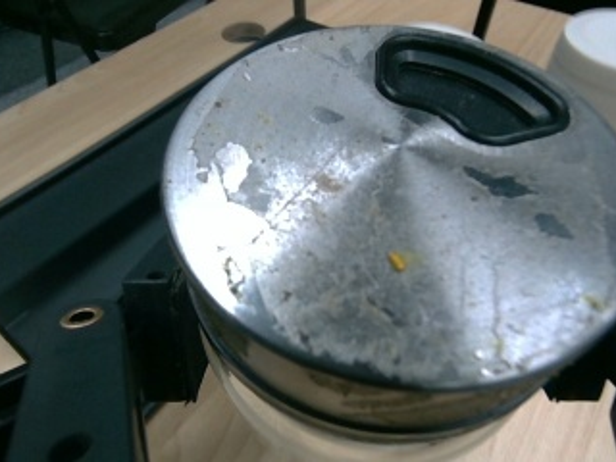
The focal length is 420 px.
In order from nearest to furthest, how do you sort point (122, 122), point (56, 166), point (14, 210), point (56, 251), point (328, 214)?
1. point (328, 214)
2. point (56, 251)
3. point (14, 210)
4. point (56, 166)
5. point (122, 122)

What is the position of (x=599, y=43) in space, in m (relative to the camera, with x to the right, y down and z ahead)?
(0.130, -0.084, 0.179)

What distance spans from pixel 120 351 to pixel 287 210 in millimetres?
34

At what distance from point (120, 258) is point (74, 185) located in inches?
3.46

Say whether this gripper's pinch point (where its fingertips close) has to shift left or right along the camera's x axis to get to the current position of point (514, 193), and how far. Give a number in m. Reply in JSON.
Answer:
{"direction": "right", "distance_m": 0.020}

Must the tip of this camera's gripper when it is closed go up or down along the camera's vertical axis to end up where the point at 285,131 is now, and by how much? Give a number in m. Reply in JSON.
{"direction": "up", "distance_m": 0.024}

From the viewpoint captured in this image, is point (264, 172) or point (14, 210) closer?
point (264, 172)

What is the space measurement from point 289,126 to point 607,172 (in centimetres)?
5.7

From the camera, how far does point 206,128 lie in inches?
2.97

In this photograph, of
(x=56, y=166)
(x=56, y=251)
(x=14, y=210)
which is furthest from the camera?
(x=56, y=166)

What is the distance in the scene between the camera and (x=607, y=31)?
18.3cm

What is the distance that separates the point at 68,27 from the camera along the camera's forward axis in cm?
104.7

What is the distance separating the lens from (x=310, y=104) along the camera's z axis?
0.260ft

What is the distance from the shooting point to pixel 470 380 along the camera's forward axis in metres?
0.053

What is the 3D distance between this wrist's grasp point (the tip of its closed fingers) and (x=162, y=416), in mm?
161

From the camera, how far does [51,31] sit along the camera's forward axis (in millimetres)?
1107

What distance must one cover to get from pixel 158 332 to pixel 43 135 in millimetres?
369

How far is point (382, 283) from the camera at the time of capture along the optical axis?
60 millimetres

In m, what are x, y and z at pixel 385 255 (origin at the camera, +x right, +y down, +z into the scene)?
(0.012, 0.004, 0.062)

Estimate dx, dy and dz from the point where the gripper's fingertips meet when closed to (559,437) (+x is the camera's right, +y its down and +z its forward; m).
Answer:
(0.111, 0.097, 0.090)

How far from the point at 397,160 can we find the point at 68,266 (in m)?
0.267

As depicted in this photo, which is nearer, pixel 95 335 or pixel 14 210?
pixel 95 335

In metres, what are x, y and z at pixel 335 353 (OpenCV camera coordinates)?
(0.004, 0.016, 0.055)

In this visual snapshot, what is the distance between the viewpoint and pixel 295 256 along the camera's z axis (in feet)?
0.204

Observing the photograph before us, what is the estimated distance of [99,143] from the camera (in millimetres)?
348

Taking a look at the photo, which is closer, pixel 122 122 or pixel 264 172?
pixel 264 172

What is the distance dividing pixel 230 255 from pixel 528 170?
5.3 centimetres
